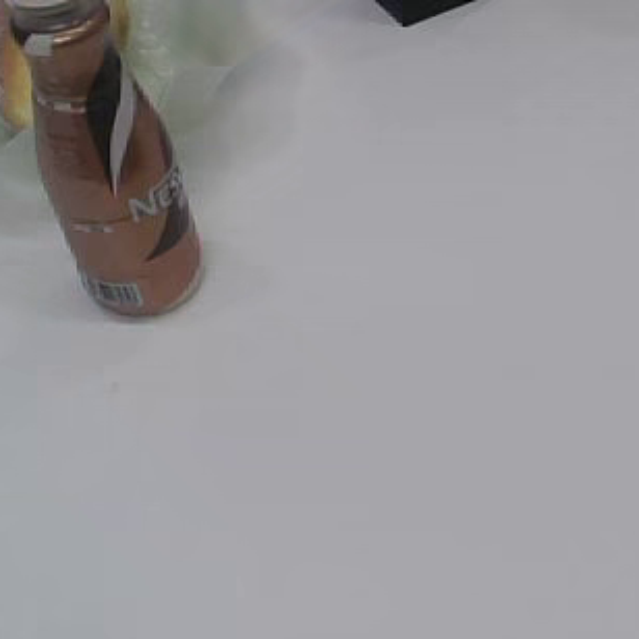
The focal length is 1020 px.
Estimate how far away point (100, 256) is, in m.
0.45
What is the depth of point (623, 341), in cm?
44.7
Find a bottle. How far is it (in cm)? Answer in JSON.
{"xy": [108, 164], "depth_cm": 41.2}
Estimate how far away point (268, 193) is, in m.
0.53
